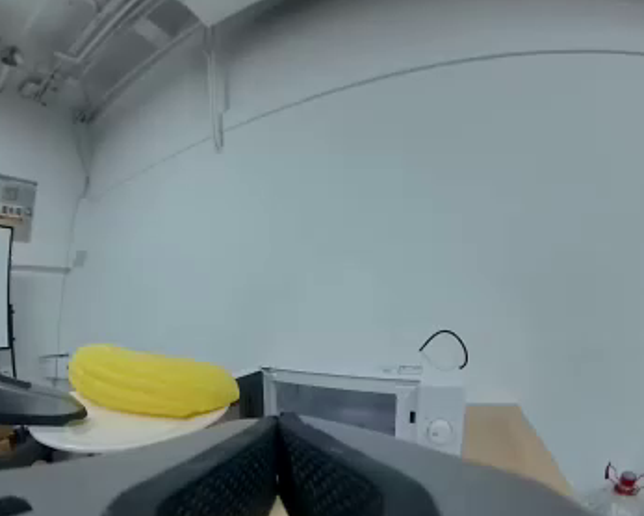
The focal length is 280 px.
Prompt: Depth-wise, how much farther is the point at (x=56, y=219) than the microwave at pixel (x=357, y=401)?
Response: Estimated 1.00 m.

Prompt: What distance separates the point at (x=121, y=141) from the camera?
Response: Somewhere near 1.77 m.

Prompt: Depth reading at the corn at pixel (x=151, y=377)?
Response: Roughly 0.17 m from the viewpoint.

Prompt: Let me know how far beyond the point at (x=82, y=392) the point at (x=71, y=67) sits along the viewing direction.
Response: About 1.22 m.

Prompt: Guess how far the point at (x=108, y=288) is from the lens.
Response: 1.58 m.

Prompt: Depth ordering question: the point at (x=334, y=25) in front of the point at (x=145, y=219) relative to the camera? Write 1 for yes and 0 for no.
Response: 1

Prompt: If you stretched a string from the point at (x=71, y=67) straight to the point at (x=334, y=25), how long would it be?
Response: Roughly 1.93 m.

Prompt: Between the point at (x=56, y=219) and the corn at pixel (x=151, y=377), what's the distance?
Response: Straight line: 2.54 m.

